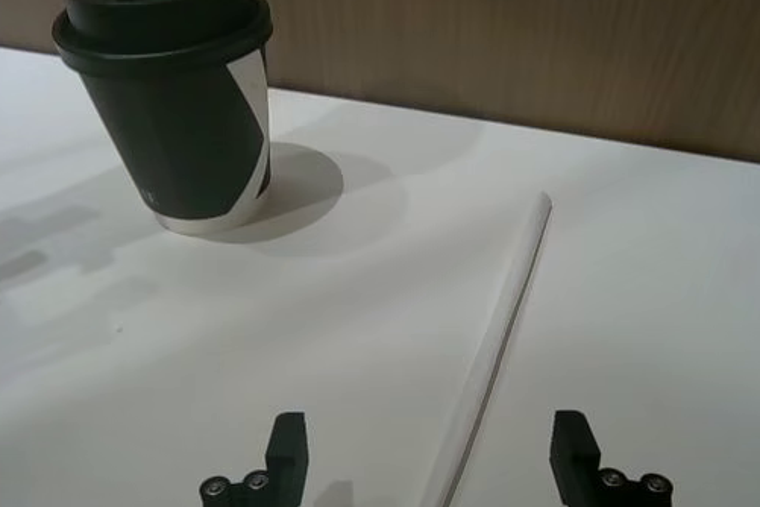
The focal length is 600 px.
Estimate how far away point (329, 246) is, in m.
0.291
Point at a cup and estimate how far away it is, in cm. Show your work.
Location: (163, 37)
Edges: (90, 96), (266, 96)
Span in pixels = 266 - 90 = 176 px
True span ≈ 7.1 cm
Depth = focal length · true span / span in pixels = 600 · 7.1 / 176 = 24.2 cm
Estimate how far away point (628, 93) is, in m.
0.338
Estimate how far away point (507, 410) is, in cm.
22.4
